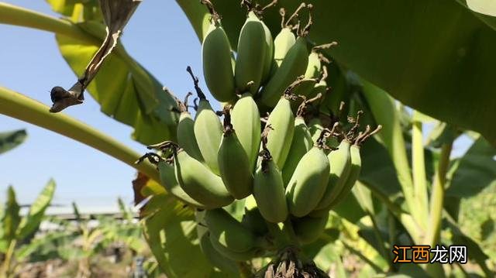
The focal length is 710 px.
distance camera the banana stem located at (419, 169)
The scene depth at the banana stem located at (419, 169) is 2.20 m.
